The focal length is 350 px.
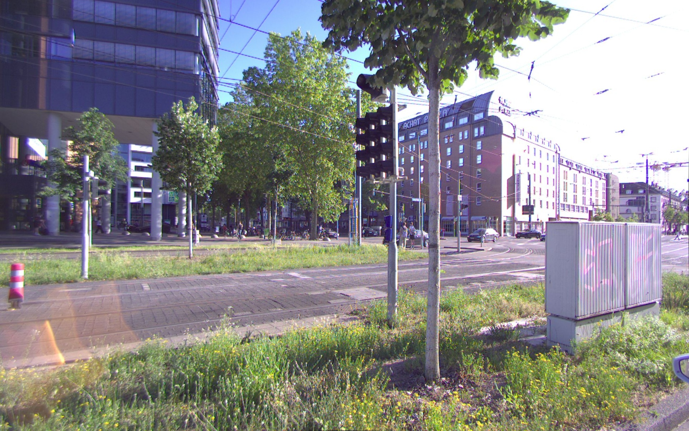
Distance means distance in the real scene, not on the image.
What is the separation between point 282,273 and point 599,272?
882cm

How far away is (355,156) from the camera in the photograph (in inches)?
240

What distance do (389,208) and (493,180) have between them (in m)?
70.1

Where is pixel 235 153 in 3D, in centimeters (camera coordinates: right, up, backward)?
(-1213, 680, -3845)

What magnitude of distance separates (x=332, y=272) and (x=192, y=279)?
4.29 meters

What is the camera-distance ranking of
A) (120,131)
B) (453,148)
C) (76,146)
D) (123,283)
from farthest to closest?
1. (453,148)
2. (120,131)
3. (76,146)
4. (123,283)

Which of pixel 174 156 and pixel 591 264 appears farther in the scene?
pixel 174 156

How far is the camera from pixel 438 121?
3.25 m

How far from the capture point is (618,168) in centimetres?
2520

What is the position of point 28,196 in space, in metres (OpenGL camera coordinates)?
(-26.23, 1.70, -29.05)

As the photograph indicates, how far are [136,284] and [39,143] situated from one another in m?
54.9

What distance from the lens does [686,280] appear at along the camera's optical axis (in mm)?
9532

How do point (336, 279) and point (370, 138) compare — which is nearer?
point (370, 138)

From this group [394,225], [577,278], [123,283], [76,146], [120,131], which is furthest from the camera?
[120,131]

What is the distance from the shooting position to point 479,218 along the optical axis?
72.3 metres

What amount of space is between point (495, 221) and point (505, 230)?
8.39ft

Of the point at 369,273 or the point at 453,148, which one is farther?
the point at 453,148

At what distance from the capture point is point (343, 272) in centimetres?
1171

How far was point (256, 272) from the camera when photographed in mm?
11625

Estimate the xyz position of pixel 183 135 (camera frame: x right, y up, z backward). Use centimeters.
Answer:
(-650, 313, -1404)

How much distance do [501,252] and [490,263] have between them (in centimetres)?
649

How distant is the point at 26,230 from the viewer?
29.0 metres

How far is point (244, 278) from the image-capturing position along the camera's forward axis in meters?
10.4
